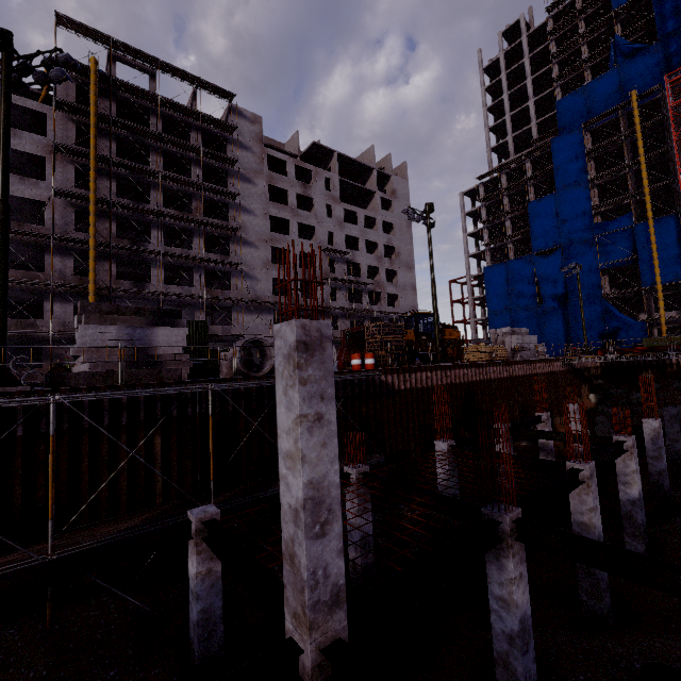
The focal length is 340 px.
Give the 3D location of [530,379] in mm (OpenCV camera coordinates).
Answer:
(16482, 3370, 29547)

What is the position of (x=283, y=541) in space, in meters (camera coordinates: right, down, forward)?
(-0.78, 2.75, 4.67)

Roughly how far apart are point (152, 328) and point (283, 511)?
1291 cm

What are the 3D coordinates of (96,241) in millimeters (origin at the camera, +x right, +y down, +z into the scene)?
(-20922, -8524, 29172)

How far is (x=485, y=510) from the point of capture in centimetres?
762

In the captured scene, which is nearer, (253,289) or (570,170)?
(253,289)

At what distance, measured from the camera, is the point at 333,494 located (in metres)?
4.58

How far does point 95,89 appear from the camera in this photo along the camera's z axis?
1187 inches

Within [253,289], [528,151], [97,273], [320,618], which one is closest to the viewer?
[320,618]

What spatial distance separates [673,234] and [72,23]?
65.7 m

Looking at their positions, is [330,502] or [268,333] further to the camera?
[268,333]

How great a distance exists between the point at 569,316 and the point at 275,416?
161 ft

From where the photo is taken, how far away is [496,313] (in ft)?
185

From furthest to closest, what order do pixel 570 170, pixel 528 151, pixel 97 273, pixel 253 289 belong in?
pixel 528 151
pixel 570 170
pixel 253 289
pixel 97 273

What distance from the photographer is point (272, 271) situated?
4197 centimetres

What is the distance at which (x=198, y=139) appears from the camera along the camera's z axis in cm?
3784

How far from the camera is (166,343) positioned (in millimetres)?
15109

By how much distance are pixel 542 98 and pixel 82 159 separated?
222ft

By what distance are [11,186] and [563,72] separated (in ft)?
237

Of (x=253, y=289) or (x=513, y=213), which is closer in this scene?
(x=253, y=289)

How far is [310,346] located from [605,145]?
60.8m

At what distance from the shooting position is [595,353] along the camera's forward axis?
44.5 m

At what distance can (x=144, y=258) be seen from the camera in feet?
109
